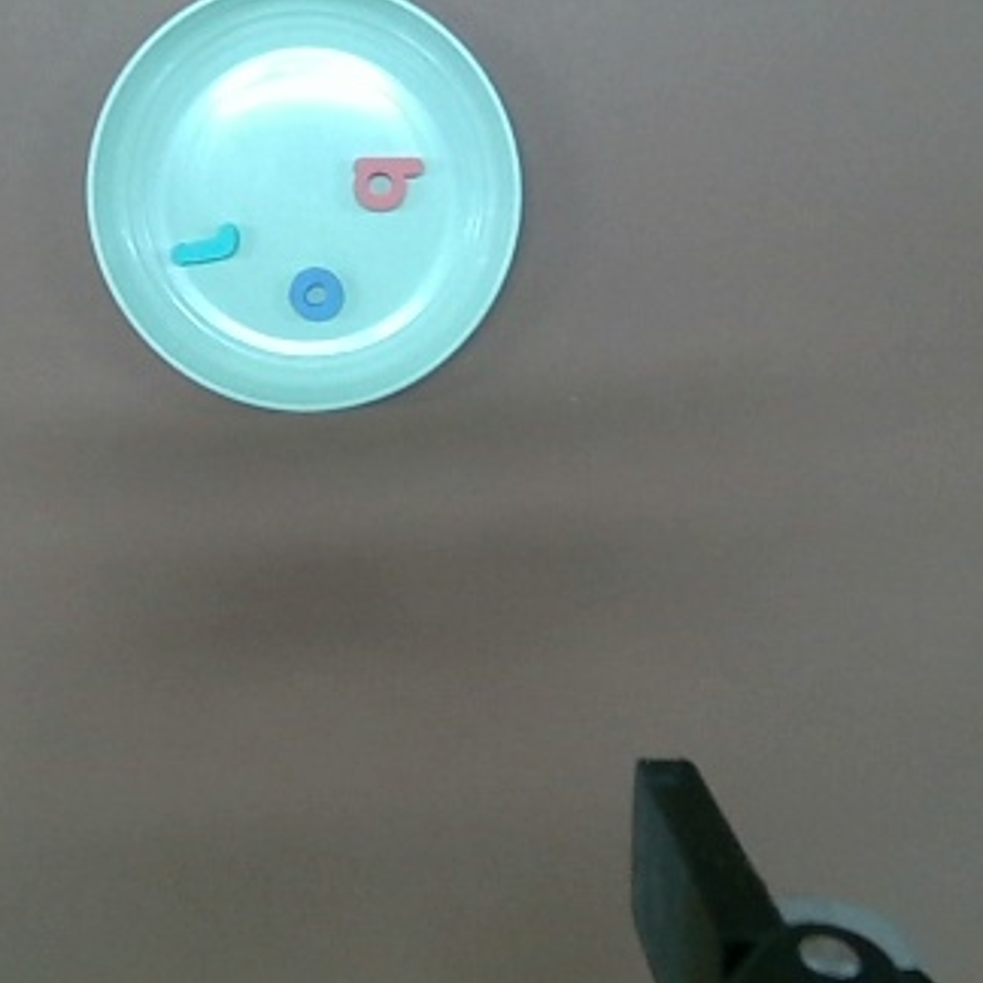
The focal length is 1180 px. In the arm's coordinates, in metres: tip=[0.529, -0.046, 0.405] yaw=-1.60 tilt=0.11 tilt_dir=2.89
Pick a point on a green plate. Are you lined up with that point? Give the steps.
Green plate: pixel (265, 101)
Spot straight below the gripper: (362, 308)
Gap right in the image ~ -0.043 m
Gap up in the image ~ 0.098 m
Image right, in the arm's axes = (cos(yaw), sin(yaw)) = (cos(-1.60), sin(-1.60)) = (-0.029, -1.000)
Image up, in the arm's axes = (-sin(yaw), cos(yaw)) = (1.000, -0.029)
Move = gap right * image right + gap up * image up = -0.043 * (-0.029, -1.000) + 0.098 * (1.000, -0.029) = (0.099, 0.040) m
Goal = tip + move = (0.529, -0.046) + (0.099, 0.040) = (0.628, -0.006) m
Length of the move = sqrt(0.099**2 + 0.040**2) = 0.107 m
Lined up (within 0.02 m)? 0.107 >= 0.02, so no
